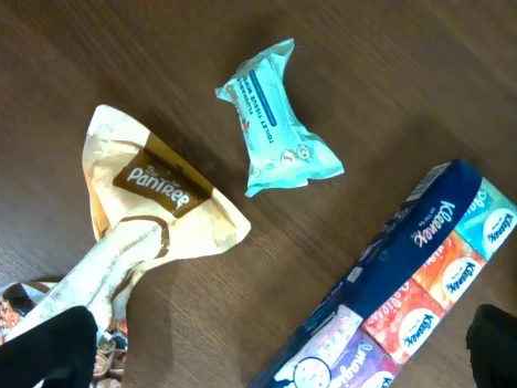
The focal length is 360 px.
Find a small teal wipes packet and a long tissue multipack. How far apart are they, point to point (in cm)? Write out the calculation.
Small teal wipes packet: at (292, 158), depth ≈ 28.2 cm
Long tissue multipack: at (370, 324), depth ≈ 26.6 cm
Offset in the image plane ≈ 13.8 cm
Depth offset = 28.2 − 26.6 = 1.6 cm
Straight-line distance = √(offset in the image plane² + depth offset²) = √(13.8² + 1.6²) = 13.9 cm
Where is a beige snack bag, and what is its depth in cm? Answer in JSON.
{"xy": [167, 220], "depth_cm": 27.1}
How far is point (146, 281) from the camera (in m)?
0.303
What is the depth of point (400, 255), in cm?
27.9
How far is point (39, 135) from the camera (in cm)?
30.2
